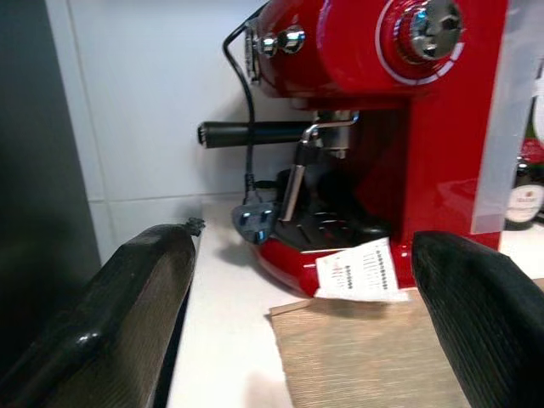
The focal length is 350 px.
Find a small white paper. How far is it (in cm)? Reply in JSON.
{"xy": [359, 272], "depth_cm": 30.5}
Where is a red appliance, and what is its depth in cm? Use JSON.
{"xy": [410, 64], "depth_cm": 26.0}
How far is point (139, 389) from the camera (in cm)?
6.7
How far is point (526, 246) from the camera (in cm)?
41.2
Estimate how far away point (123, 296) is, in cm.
6.2
